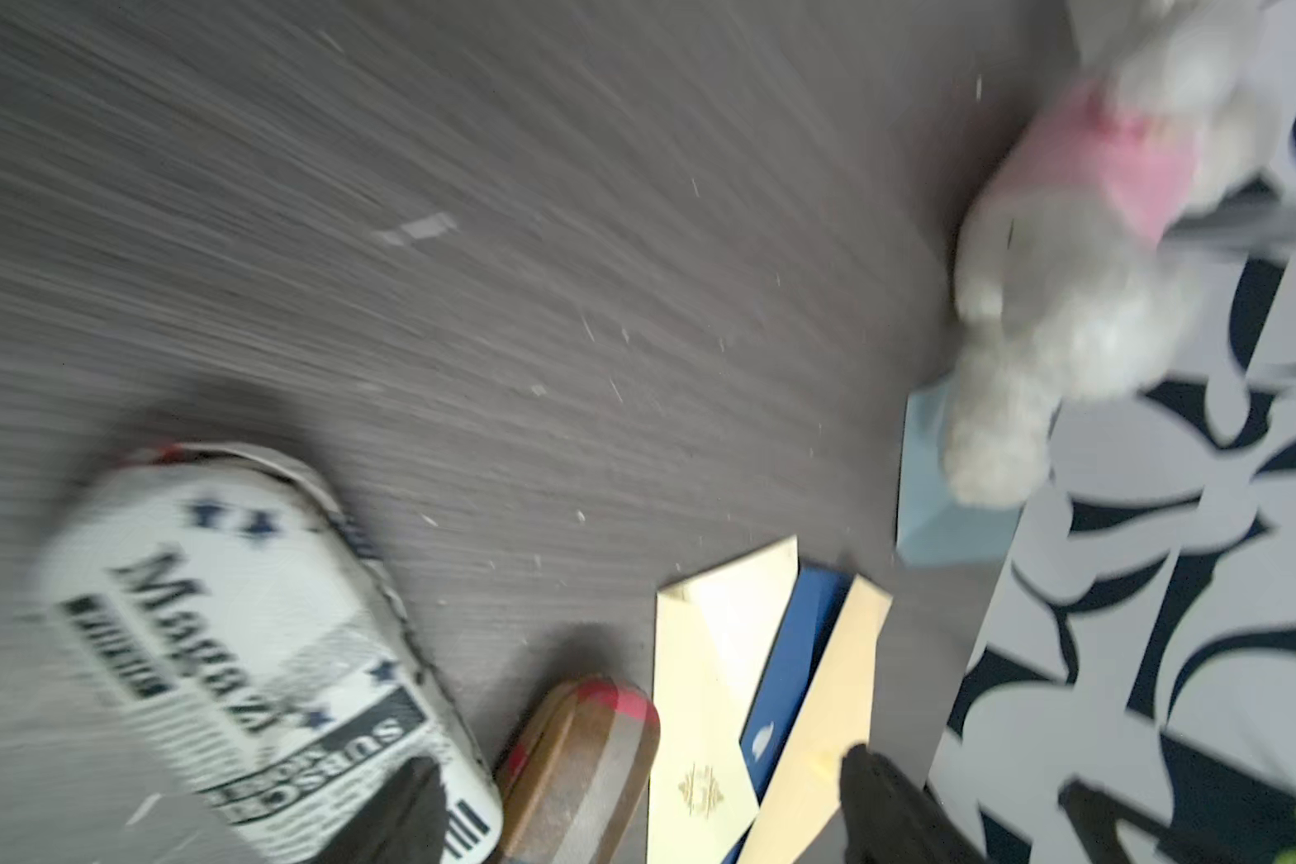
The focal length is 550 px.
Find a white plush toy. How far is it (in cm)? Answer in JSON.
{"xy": [1075, 302], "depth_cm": 24.7}
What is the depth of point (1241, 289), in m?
0.580
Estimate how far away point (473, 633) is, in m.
0.211
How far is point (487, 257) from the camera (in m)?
0.180
